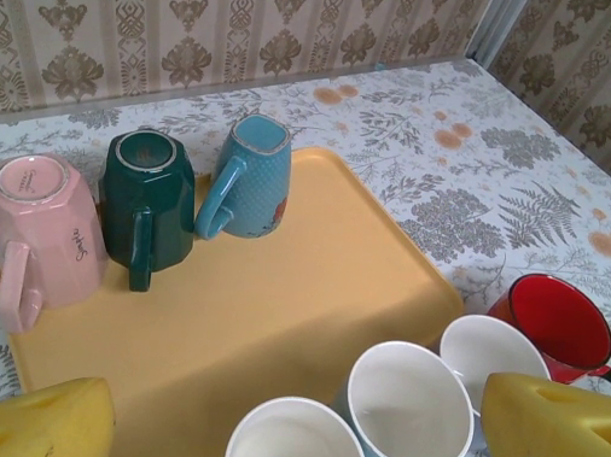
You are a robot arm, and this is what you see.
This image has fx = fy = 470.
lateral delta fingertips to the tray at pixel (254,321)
left: 3.4 centimeters
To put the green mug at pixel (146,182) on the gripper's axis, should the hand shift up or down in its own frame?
down
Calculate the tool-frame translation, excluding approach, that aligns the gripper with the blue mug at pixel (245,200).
left: 4.3 centimeters / down: 10.0 centimeters
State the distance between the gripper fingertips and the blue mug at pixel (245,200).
35.3 centimeters
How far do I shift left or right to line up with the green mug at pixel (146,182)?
left: 11.1 centimeters
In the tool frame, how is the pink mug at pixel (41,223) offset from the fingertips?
left: 17.4 centimeters / down: 6.8 centimeters / forward: 22.1 centimeters
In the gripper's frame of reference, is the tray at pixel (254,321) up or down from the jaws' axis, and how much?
down: 18.8 centimeters
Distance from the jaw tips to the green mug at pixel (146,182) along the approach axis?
26.5 centimeters
